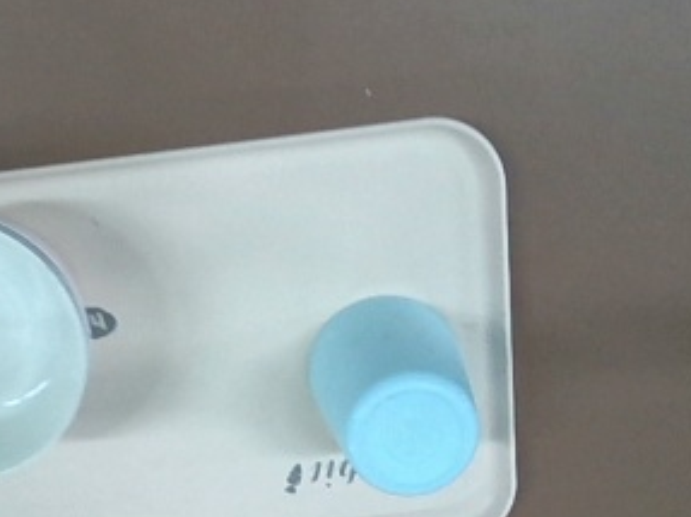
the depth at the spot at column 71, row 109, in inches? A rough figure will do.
Around 16 in.
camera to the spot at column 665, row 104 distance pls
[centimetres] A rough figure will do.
Around 45 cm.
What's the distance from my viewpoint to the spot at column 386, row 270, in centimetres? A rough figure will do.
Around 45 cm.
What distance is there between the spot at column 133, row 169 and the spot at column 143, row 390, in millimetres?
Around 109 mm.
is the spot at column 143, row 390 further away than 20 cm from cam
Yes.
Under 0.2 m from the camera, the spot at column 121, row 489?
No.
